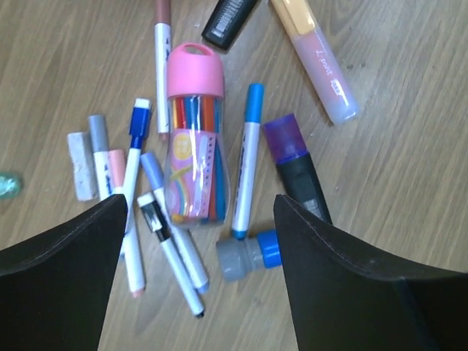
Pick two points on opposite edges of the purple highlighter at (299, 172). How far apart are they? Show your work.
True size ~ 2.7 cm
Opposite edges: (281, 179), (314, 167)
Apparent size = sqrt((314 - 281)**2 + (179 - 167)**2) = 35 px
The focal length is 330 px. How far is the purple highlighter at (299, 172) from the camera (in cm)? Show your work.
Depth = focal length * true size / apparent size = 330 * 2.7 / 35 = 25.5 cm
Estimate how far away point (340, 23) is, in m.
0.26
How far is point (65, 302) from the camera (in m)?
0.09
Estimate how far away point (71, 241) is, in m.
0.09
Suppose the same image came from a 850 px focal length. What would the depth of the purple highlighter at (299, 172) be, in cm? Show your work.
Depth = focal length * true size / apparent size = 850 * 2.7 / 35 = 65.6 cm
